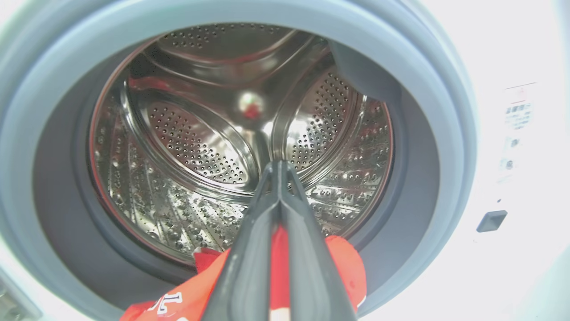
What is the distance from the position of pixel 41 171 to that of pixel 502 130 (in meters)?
0.297

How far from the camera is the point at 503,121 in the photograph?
0.132m

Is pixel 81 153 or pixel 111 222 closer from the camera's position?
pixel 81 153

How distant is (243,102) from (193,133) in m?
0.144

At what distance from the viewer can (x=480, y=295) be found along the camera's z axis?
203mm

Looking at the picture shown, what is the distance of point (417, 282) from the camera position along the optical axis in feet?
0.685

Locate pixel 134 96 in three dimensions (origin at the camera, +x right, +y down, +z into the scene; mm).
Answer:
(-322, -121, 461)

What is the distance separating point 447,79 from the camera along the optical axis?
114 millimetres

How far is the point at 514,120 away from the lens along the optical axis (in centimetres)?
13.2

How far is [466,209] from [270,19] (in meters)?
0.196

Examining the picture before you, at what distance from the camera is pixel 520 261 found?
0.180 meters

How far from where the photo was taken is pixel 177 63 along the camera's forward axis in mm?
443

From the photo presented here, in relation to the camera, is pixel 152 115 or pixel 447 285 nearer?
pixel 447 285

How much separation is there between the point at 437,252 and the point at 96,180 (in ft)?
1.079

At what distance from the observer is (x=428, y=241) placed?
17.7cm

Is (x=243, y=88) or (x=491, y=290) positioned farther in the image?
(x=243, y=88)

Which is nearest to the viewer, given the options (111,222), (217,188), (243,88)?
(111,222)

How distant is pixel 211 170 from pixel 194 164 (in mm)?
44

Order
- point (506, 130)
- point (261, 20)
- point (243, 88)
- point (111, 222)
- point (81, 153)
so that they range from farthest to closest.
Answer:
point (243, 88) > point (111, 222) > point (81, 153) > point (506, 130) > point (261, 20)

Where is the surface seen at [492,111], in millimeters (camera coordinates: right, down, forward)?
(127, -25, 128)

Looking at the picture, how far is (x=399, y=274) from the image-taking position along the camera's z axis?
0.197 metres

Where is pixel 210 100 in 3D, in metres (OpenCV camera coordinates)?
(-0.163, -0.116, 0.481)

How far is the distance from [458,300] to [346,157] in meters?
0.342
